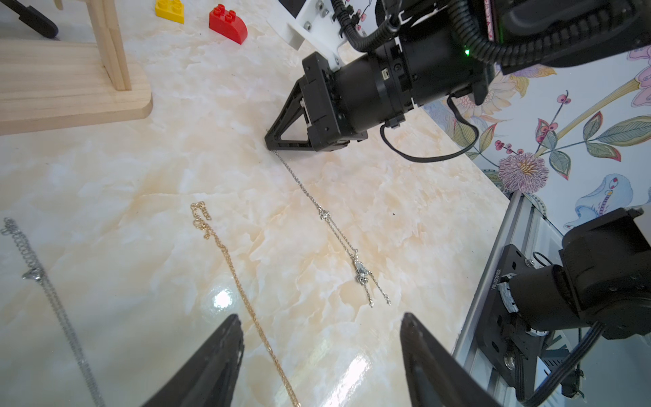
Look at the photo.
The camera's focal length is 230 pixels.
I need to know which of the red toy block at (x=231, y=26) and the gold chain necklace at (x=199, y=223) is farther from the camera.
red toy block
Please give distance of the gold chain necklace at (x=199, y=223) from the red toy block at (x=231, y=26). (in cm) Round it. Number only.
29
